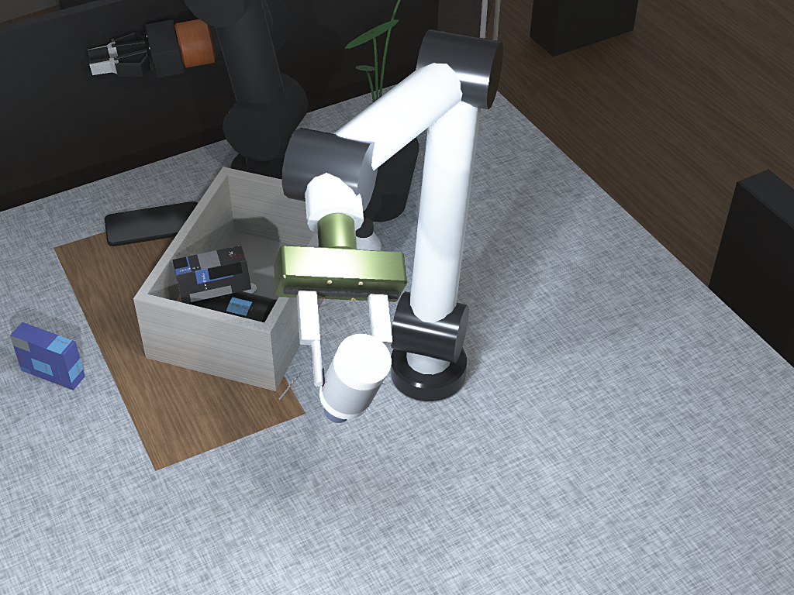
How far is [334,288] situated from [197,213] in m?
0.537

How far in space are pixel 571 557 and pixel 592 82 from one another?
2.380 m

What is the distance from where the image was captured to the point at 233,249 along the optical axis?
1665mm

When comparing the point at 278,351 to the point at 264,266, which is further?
the point at 264,266

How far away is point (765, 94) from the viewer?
11.723ft

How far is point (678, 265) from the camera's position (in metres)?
1.845

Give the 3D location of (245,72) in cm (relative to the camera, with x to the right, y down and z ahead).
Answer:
(-22.8, -33.9, 179.0)

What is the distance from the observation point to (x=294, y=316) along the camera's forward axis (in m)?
1.659

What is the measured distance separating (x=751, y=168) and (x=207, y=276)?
6.977 ft

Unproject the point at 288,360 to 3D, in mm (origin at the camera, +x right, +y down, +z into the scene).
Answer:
(-153, 89, 1682)

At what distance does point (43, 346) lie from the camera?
5.289 ft

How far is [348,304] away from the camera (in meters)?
1.778

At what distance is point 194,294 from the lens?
5.390 ft

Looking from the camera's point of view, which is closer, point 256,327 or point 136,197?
point 256,327

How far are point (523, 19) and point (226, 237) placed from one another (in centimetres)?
225.6

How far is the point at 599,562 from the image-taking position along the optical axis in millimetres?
1465

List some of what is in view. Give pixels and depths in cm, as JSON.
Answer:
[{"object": "box", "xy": [212, 274], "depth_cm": 163.4}]

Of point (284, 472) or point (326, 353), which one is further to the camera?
point (326, 353)
